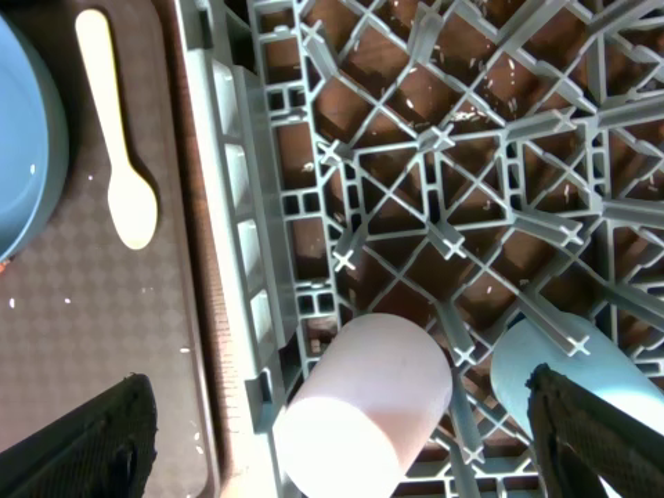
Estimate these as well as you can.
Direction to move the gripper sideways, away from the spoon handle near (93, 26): right.
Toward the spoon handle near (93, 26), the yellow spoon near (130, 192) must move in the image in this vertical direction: up.
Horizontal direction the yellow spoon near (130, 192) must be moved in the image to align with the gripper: right.
